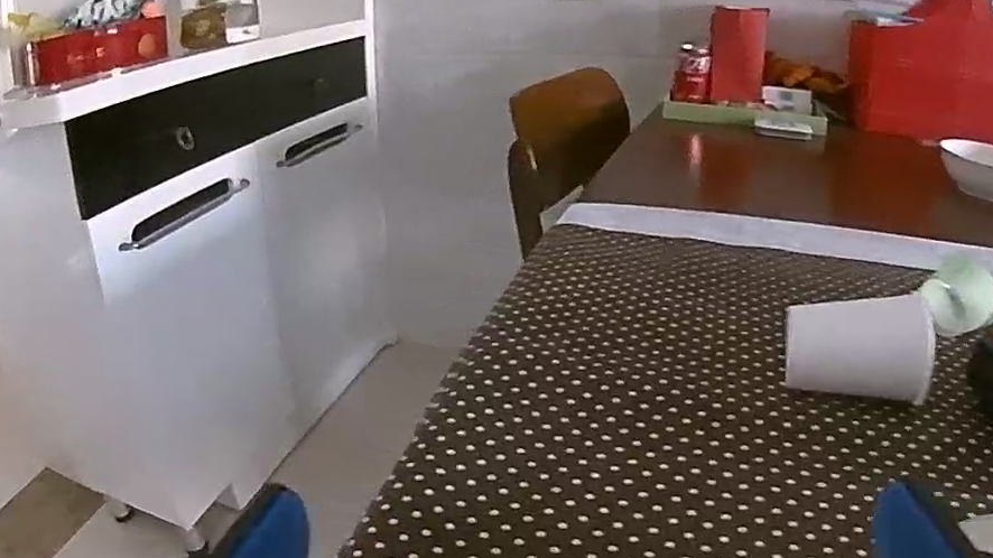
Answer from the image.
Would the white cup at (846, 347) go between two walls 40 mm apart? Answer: no
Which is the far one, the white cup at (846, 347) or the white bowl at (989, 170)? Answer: white bowl
